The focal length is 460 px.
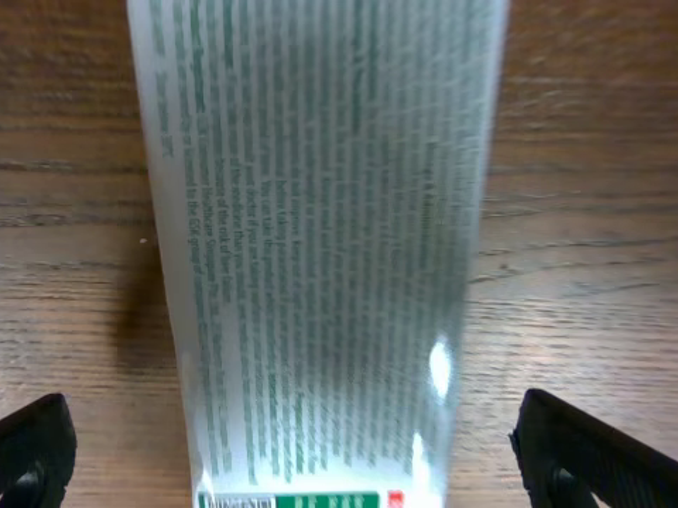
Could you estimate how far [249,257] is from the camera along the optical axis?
0.07m

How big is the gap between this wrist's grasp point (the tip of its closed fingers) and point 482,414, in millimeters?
57

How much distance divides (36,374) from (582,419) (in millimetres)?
117

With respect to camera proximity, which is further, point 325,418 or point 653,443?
point 653,443

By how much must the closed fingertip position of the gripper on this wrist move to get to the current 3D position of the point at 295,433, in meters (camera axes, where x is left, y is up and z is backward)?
(-0.001, 0.001, 0.011)

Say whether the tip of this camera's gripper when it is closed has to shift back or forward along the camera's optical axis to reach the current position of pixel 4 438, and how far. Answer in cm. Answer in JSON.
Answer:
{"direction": "back", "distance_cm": 2.4}

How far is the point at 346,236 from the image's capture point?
7.7cm

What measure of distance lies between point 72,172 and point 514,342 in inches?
4.35

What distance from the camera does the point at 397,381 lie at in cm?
8.4

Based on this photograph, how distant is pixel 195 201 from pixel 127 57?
1.39 inches

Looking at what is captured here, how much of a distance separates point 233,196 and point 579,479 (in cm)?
7.3

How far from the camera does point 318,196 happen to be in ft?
0.24

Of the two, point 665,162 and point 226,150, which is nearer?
point 226,150

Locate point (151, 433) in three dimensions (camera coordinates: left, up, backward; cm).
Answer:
(4.8, -4.7, -11.4)

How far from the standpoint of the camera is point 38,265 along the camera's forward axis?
96mm

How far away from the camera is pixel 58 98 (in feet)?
0.28

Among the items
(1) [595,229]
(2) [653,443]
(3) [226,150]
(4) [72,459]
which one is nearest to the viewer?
(3) [226,150]

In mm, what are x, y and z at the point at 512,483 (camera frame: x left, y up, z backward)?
(-50, -66, -136)

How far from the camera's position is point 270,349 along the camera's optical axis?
0.08m

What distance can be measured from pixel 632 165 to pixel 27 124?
0.426ft

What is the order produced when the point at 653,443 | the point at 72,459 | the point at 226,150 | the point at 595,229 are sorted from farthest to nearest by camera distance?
the point at 653,443 > the point at 595,229 > the point at 72,459 > the point at 226,150

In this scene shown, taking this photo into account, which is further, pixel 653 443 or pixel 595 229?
pixel 653 443

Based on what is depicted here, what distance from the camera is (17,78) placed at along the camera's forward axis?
83 mm

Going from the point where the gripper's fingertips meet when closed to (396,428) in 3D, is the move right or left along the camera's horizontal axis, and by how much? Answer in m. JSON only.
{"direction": "right", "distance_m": 0.020}

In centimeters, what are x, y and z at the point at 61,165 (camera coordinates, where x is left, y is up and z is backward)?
(5.7, 1.8, -9.0)

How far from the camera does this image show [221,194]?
7.2 centimetres
